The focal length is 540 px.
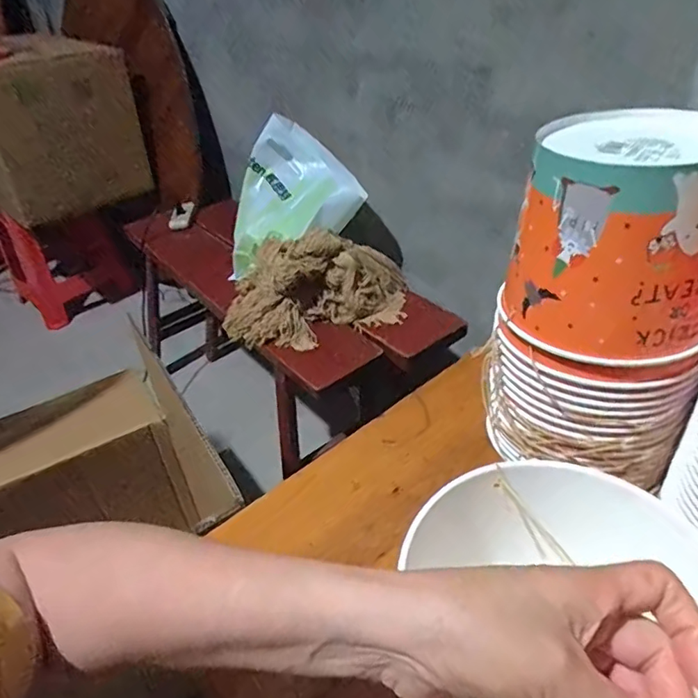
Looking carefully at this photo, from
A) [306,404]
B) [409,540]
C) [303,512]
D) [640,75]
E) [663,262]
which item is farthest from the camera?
[306,404]

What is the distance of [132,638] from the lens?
0.851 feet

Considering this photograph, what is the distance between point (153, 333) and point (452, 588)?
1.634 m

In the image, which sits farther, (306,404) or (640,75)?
(306,404)

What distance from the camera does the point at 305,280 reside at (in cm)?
101.5

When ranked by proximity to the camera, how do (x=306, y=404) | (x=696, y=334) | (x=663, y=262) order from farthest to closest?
1. (x=306, y=404)
2. (x=696, y=334)
3. (x=663, y=262)

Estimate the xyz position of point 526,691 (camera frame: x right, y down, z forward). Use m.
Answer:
(0.065, 0.124, 0.195)

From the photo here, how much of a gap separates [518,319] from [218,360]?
59.63 inches

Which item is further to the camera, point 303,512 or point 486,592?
point 303,512

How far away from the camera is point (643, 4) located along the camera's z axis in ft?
2.665

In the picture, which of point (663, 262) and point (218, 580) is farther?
point (663, 262)

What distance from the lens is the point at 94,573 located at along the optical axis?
28.1cm

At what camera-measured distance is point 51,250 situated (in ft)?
6.714

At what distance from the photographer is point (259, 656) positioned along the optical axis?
0.808ft

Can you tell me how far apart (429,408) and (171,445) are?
60.0cm

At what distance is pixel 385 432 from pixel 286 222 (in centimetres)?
76.3

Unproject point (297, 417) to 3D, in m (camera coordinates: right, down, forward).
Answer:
(-0.108, 0.142, 1.116)

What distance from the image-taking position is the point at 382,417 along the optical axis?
56.4 centimetres

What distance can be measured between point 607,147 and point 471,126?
2.568 ft

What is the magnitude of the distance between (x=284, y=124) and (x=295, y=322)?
49.7 centimetres

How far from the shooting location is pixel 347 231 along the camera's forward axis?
1197mm

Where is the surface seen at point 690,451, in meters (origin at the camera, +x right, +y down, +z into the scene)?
(0.271, 0.081, 0.426)

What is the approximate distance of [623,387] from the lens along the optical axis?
0.393 meters
